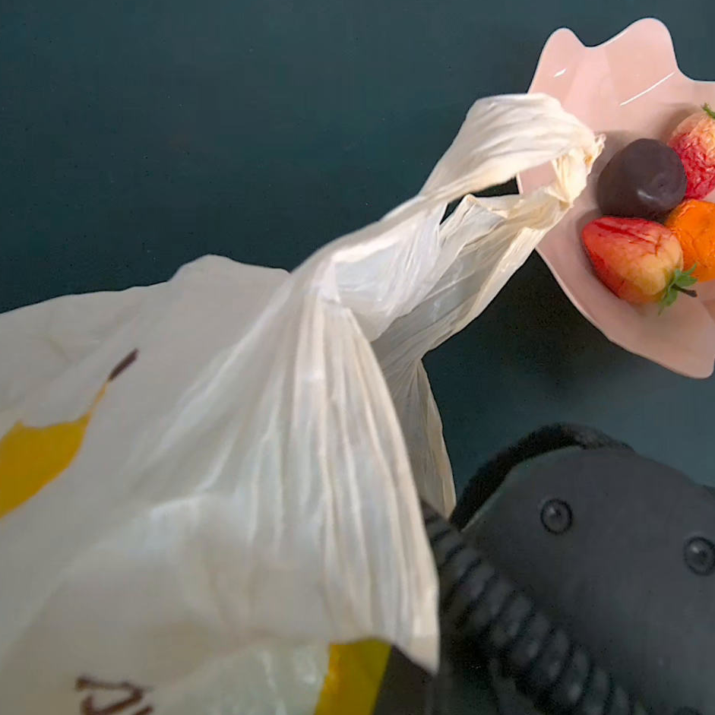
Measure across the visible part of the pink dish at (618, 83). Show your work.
True size ~ 24.4 cm
Edge pixels: (659, 21), (679, 373)
Apparent size = sqrt((679 - 659)**2 + (373 - 21)**2) = 353 px
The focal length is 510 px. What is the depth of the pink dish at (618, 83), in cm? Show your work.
Distance from the camera = focal length * true size / apparent size = 510 * 24.4 / 353 = 35.3 cm
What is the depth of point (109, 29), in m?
0.303
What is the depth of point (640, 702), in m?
0.080
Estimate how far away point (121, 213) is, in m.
0.286
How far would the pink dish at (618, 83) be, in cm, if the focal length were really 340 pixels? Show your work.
Distance from the camera = focal length * true size / apparent size = 340 * 24.4 / 353 = 23.5 cm
